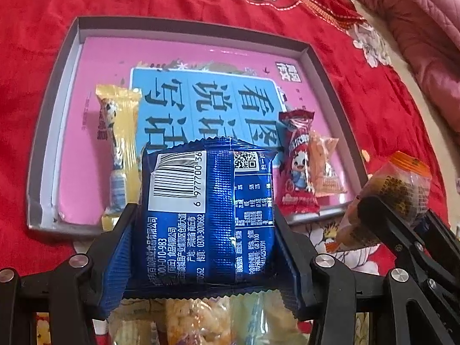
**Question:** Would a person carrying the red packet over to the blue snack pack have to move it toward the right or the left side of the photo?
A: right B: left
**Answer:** B: left

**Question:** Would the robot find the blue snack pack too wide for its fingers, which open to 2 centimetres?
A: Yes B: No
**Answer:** A: Yes

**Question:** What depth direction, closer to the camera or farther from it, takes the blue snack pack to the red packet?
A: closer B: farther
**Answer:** B: farther

